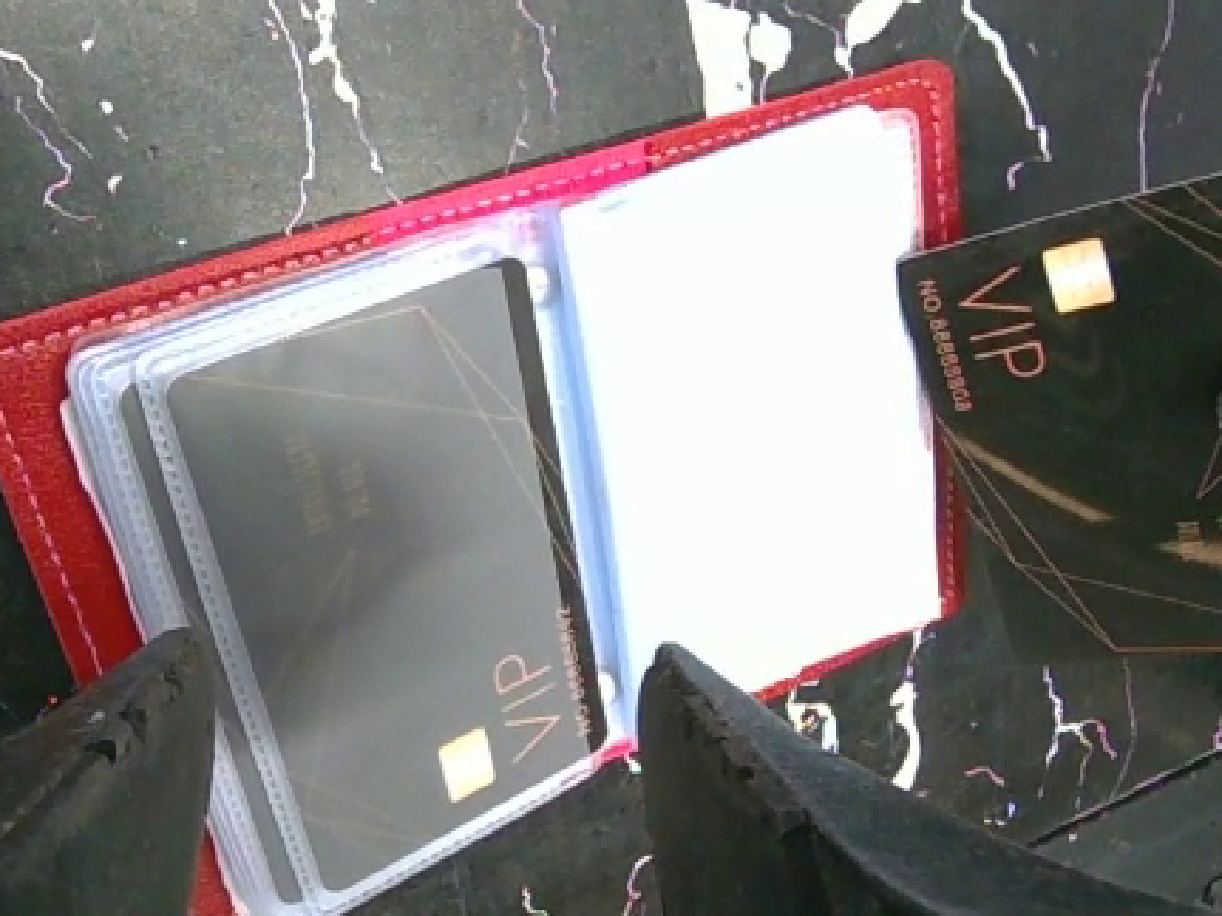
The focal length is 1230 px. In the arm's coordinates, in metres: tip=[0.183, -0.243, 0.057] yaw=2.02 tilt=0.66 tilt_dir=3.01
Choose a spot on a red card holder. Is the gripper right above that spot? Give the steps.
Red card holder: at (15, 358)
Going straight down, the gripper lands at: (349, 582)
Offset right in the picture ≈ -0.040 m
Offset up in the picture ≈ 0.033 m
Picture right, in the arm's axes = (cos(yaw), sin(yaw)) = (cos(2.02), sin(2.02)) = (-0.434, 0.901)
Picture up, in the arm's axes = (-sin(yaw), cos(yaw)) = (-0.901, -0.434)
Move = offset right × picture right + offset up × picture up = -0.040 × (-0.434, 0.901) + 0.033 × (-0.901, -0.434) = (-0.012, -0.050) m
New position = tip + move = (0.183, -0.243) + (-0.012, -0.050) = (0.171, -0.293) m
Length of the move = √((-0.012)² + (-0.050)²) = 0.051 m
Lined up (within 0.02 m)? 0.051 ≥ 0.02, so no
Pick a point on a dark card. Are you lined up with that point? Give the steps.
Dark card: at (1084, 316)
Going straight down, the gripper lands at: (349, 582)
Offset right in the picture ≈ 0.119 m
Offset up in the picture ≈ 0.033 m
Picture right, in the arm's axes = (cos(yaw), sin(yaw)) = (cos(2.02), sin(2.02)) = (-0.434, 0.901)
Picture up, in the arm's axes = (-sin(yaw), cos(yaw)) = (-0.901, -0.434)
Move = offset right × picture right + offset up × picture up = 0.119 × (-0.434, 0.901) + 0.033 × (-0.901, -0.434) = (-0.081, 0.093) m
New position = tip + move = (0.183, -0.243) + (-0.081, 0.093) = (0.102, -0.150) m
Length of the move = √((-0.081)² + 0.093²) = 0.123 m
Lined up (within 0.02 m)? 0.123 ≥ 0.02, so no
